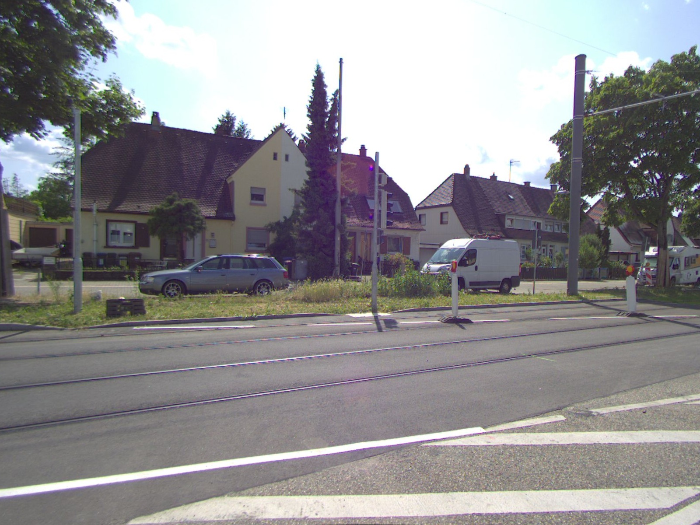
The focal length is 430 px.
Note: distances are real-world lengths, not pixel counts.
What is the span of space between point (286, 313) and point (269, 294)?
3.00 metres

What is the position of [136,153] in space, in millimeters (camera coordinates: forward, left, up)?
(27723, 13350, 6548)

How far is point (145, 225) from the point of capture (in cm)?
2572

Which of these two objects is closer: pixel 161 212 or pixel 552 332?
pixel 552 332

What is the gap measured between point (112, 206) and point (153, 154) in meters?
5.10

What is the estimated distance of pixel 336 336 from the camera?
7982 mm

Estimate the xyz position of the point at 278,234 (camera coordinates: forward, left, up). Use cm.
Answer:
(2913, 474, 178)

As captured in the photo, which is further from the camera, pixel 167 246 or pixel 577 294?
pixel 167 246

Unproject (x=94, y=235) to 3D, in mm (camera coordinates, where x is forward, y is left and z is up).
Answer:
(24682, 14175, 1422)

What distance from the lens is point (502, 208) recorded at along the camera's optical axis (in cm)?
4043

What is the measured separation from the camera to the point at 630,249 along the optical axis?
52.4 metres

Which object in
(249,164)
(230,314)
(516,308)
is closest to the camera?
(230,314)

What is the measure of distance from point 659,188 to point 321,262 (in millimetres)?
19763

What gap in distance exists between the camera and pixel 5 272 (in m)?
12.1

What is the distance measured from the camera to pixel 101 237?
81.5 ft

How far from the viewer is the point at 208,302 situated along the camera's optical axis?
11364 millimetres

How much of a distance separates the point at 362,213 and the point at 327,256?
916 cm

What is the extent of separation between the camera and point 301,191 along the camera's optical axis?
25004 mm

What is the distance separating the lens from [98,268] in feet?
64.4

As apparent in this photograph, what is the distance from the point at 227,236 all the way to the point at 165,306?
1805 cm

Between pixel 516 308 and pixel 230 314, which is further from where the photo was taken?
pixel 516 308

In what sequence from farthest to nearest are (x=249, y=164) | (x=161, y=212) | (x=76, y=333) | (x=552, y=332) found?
(x=249, y=164) → (x=161, y=212) → (x=552, y=332) → (x=76, y=333)

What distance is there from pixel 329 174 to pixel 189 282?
12.6 meters
